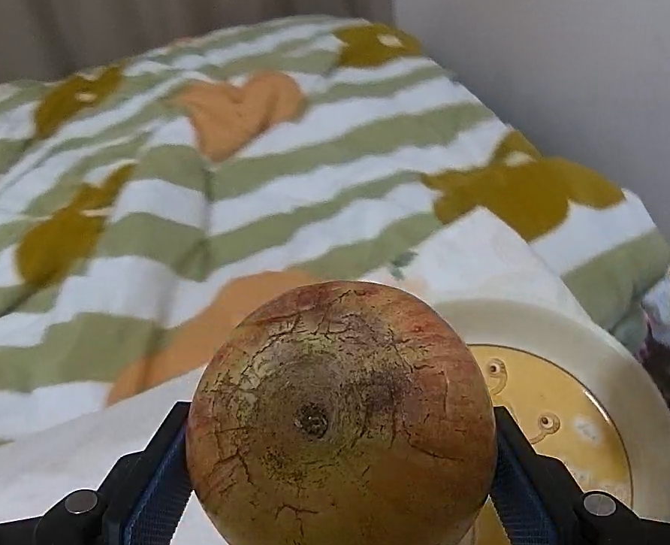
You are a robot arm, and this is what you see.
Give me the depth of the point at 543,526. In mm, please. 67mm
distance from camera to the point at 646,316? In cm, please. 59.7cm
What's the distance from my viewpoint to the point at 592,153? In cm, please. 72.7cm
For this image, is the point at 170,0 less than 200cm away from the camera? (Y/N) Y
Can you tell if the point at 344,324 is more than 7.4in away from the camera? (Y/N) N
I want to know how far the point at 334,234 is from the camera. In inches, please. 20.4in
